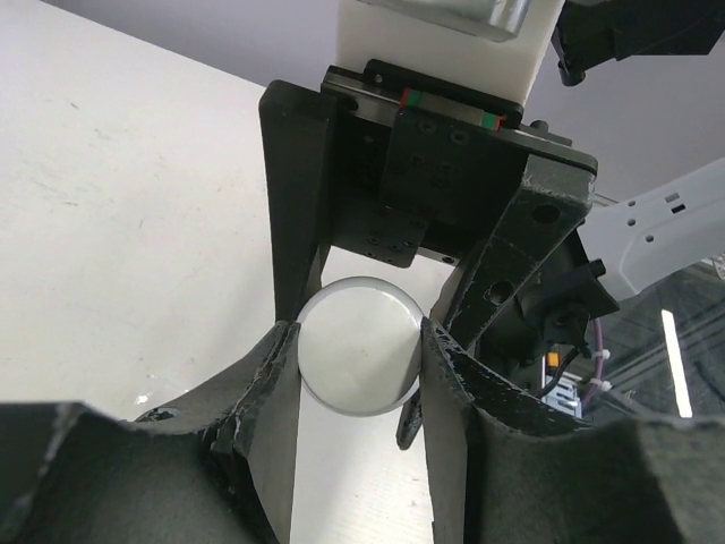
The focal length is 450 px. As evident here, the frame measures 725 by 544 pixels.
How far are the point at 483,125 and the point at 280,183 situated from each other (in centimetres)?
6.4

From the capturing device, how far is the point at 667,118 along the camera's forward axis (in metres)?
0.556

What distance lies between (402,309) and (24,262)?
0.392 metres

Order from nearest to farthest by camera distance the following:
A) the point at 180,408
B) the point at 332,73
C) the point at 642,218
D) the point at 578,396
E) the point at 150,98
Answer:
1. the point at 180,408
2. the point at 332,73
3. the point at 642,218
4. the point at 578,396
5. the point at 150,98

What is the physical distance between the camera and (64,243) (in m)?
0.401

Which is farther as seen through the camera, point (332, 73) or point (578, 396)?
point (578, 396)

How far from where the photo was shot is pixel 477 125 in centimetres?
12.7

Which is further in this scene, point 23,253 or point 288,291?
point 23,253

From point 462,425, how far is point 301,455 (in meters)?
0.304

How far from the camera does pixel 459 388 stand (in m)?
0.087

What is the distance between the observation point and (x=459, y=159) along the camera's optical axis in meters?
0.137

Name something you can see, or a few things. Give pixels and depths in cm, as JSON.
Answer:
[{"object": "white cap", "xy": [356, 340], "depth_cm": 13.6}]

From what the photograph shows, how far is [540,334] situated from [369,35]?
324 mm

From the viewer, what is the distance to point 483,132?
126 mm

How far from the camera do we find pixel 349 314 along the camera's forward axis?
0.453ft

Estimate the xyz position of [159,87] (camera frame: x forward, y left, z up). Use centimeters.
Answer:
(55.2, 25.5, 23.6)

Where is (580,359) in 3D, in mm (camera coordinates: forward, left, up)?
(479, -236, -90)

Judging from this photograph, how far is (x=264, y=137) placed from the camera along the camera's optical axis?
0.133 m
